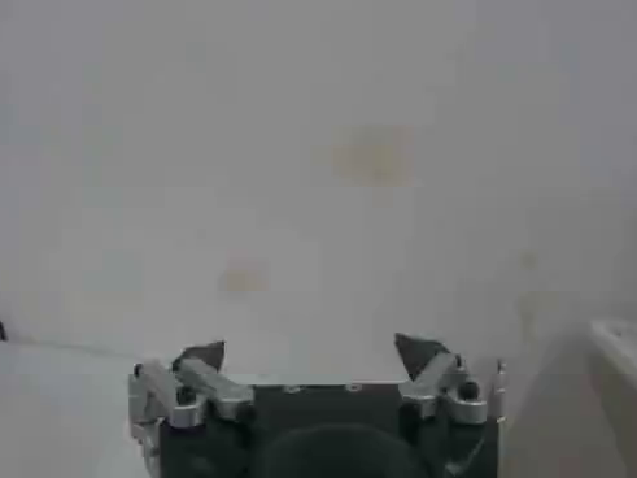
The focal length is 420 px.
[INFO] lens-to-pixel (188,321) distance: 0.570 m
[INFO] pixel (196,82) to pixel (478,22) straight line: 0.320 m
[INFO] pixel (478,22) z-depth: 0.472 m
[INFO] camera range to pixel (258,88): 0.487 m
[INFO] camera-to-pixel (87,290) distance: 0.555 m
